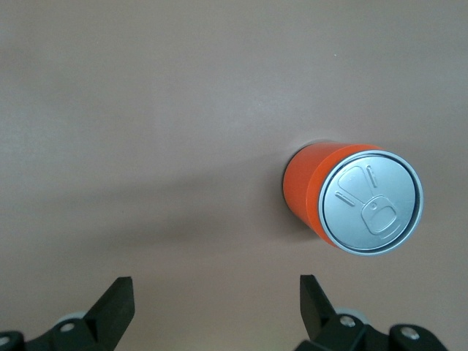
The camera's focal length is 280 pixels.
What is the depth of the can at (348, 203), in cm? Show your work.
Real size: about 16.5 cm
Opposite edges: (330, 243), (375, 146)
Apparent size = sqrt((375 - 330)^2 + (243 - 146)^2) = 107 px
Depth = focal length * real size / apparent size = 280 * 16.5 / 107 = 43.2 cm
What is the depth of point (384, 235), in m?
0.446
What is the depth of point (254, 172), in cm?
62.0
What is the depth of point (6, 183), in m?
0.590
